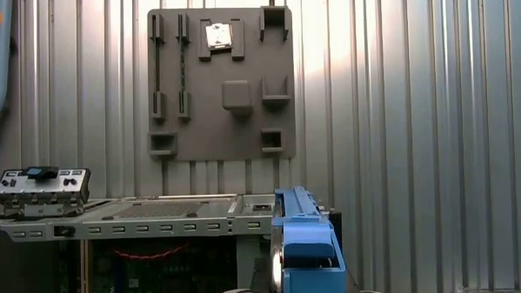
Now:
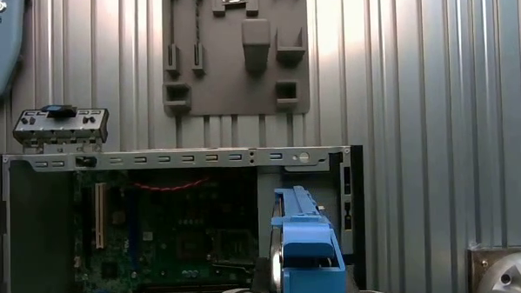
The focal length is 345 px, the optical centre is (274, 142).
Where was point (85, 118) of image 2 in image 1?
[66, 180]
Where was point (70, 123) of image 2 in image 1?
[51, 184]
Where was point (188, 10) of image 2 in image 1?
[173, 56]
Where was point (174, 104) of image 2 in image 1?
[159, 154]
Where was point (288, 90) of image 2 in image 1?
[273, 137]
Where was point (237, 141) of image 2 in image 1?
[224, 185]
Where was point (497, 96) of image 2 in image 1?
[484, 139]
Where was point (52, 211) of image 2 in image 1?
[36, 265]
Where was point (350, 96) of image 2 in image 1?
[336, 140]
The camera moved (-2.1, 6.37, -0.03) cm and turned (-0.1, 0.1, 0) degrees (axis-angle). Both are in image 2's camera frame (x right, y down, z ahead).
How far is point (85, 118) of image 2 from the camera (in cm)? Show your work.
Same point in image 1: (66, 180)
Lens distortion: small
Corrected for the turn = (66, 180) rotated by (0.1, -0.1, 0) degrees = (65, 179)
Parallax in y = 179 - 118 = 61 px
Pixels from centre = 179 - 142 = 37 px
Depth = (focal length × move down - pixels from centre × move ahead) / parallax = (345 × 6.37 - 37 × (-0.03)) / 61 = (2197.65 - (-1.11)) / 61 = 2198.76 / 61 = 36.0 cm
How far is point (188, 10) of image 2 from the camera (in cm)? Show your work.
Same point in image 1: (173, 56)
Lens distortion: small
Corrected for the turn = (173, 56) rotated by (0.1, -0.1, 0) degrees = (172, 55)
Parallax in y = 55 - 10 = 45 px
Pixels from centre = 55 - 142 = -87 px
Depth = (focal length × move down - pixels from centre × move ahead) / parallax = (345 × 6.37 - (-87) × (-0.03)) / 45 = (2197.65 - 2.61) / 45 = 2195.04 / 45 = 48.8 cm
